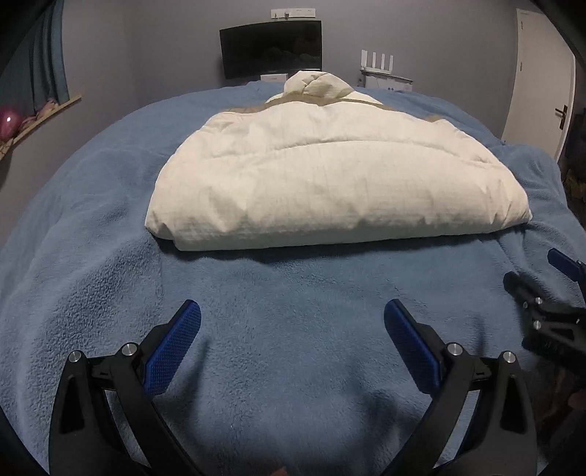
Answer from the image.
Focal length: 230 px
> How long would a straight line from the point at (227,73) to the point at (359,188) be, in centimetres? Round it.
around 178 cm
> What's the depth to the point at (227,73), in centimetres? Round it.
around 132 cm
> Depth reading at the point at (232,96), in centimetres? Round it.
around 65 cm
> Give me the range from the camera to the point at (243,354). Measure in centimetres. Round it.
around 12 cm
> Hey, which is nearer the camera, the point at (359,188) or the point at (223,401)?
the point at (223,401)
